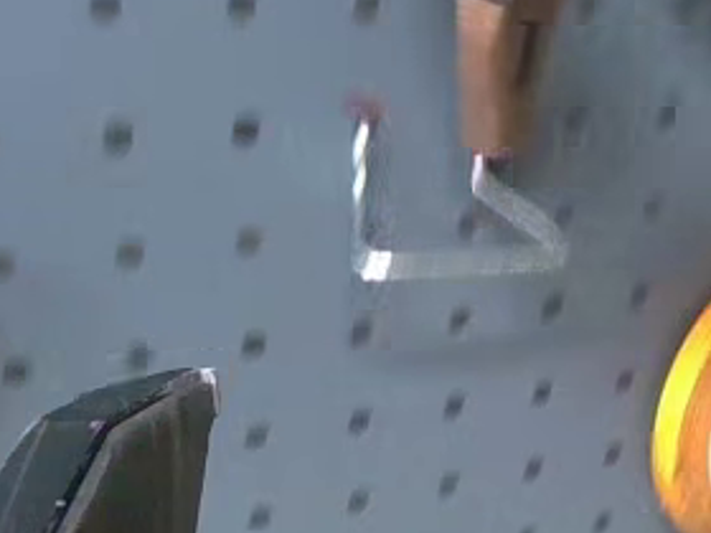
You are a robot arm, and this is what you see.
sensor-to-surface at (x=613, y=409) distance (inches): 10.8
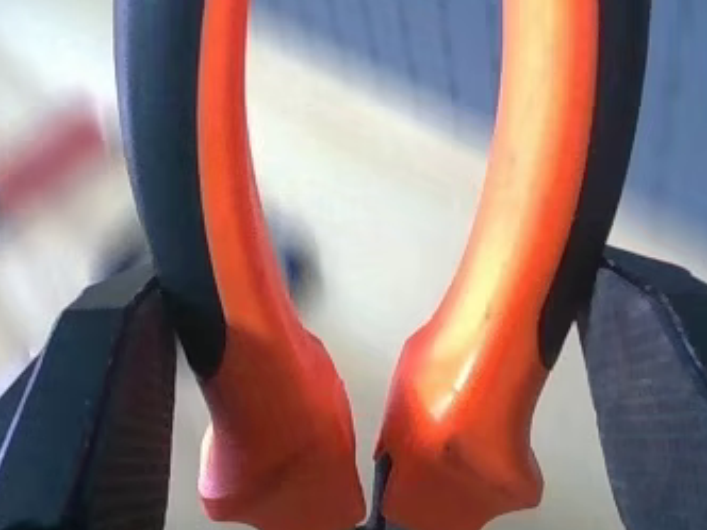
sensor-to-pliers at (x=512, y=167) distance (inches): 3.4
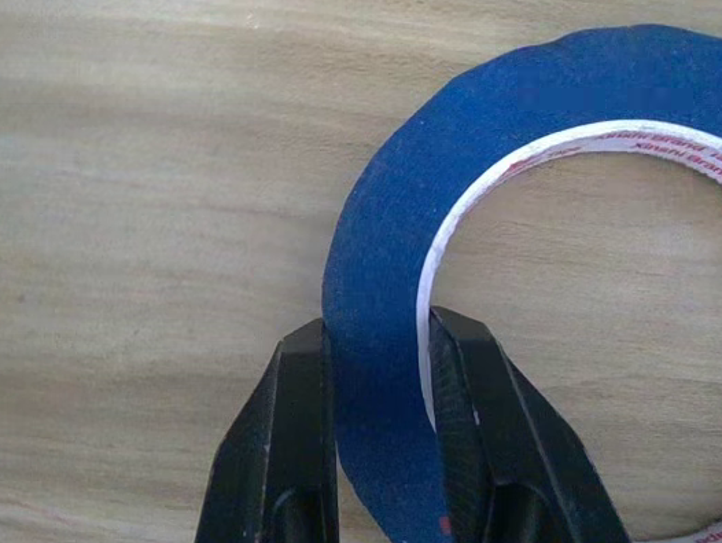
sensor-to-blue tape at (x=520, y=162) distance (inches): 4.2
